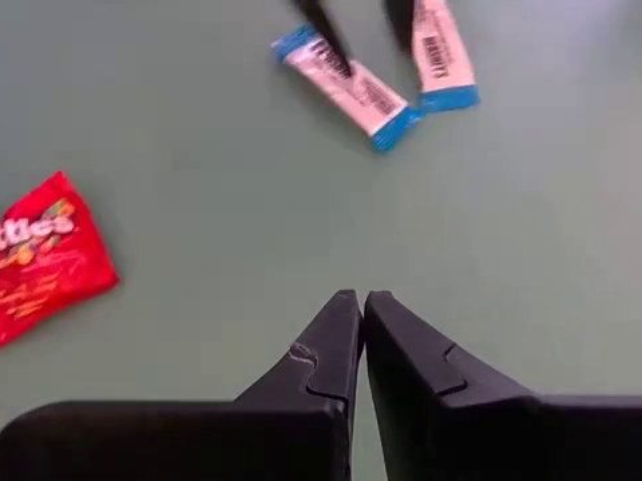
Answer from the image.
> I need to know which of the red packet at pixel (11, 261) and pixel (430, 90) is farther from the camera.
pixel (430, 90)
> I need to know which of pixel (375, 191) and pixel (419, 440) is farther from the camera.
pixel (375, 191)
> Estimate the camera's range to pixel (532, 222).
22.5 cm
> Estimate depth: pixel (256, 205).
22.2 cm
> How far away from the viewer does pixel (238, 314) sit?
20.3 cm
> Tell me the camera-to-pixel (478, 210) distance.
22.6 cm
